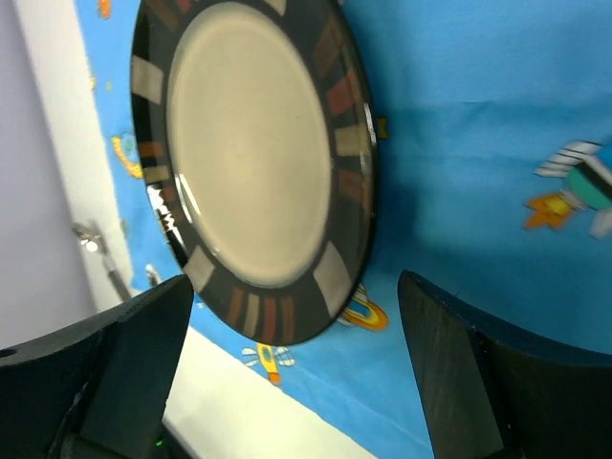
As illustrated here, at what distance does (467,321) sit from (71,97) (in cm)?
55.6

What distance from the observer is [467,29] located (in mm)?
122

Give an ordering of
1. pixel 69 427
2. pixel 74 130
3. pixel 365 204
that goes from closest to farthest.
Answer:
1. pixel 69 427
2. pixel 365 204
3. pixel 74 130

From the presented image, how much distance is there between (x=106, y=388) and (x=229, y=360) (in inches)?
10.26

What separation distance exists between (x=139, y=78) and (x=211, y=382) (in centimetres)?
28.5

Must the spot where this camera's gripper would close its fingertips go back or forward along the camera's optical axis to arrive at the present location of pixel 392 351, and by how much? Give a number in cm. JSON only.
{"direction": "forward", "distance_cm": 3.6}

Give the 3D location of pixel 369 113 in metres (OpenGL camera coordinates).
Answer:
(0.022, 0.042, -0.134)

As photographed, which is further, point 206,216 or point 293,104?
point 206,216

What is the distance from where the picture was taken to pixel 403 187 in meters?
0.16

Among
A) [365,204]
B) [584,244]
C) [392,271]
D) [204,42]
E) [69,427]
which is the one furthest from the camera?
[204,42]

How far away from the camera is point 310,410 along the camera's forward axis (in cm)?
25.7

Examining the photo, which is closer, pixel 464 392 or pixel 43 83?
pixel 464 392

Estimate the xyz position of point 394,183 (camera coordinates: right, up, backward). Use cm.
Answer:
(3.6, 2.1, -15.8)

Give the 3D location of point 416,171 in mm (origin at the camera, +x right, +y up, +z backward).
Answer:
(43, 24, -149)

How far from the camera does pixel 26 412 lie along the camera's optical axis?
62 millimetres

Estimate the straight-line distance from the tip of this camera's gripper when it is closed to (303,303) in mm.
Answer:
53

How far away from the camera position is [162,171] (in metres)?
0.29

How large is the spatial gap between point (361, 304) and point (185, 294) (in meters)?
0.09

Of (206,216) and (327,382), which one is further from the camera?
(206,216)

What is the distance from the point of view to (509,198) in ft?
0.42

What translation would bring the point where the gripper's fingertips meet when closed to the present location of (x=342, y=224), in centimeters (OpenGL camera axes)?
(2.0, 2.3, -1.6)

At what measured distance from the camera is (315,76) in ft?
0.53

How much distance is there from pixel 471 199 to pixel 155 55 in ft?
0.73

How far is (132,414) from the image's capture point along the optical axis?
99mm

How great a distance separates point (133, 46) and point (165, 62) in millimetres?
27

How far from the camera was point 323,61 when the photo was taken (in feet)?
0.49

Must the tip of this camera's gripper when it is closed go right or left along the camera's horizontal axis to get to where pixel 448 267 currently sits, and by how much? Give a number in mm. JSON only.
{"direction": "right", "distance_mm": 61}
